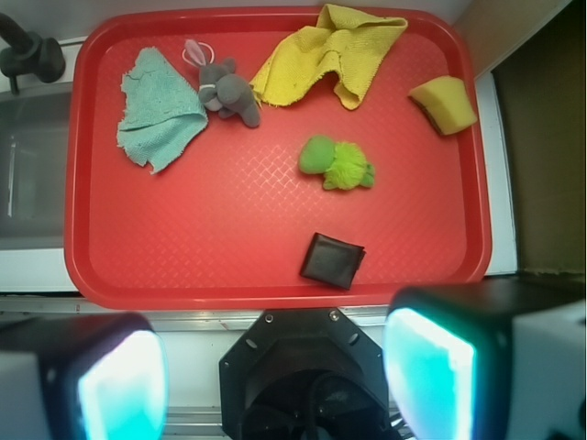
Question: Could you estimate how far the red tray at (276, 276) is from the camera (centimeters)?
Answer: The camera is 28.8 centimeters from the red tray at (276, 276).

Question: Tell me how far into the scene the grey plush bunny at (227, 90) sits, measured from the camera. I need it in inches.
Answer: It's 10.4 inches away.

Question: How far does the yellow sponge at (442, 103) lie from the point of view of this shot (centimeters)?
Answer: It's 27.7 centimeters away.

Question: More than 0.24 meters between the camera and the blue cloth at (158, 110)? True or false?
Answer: True.

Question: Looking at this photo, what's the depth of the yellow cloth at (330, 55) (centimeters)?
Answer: About 27.1 centimeters from the camera.

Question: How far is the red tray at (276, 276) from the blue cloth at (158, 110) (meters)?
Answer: It comes to 0.203 meters.

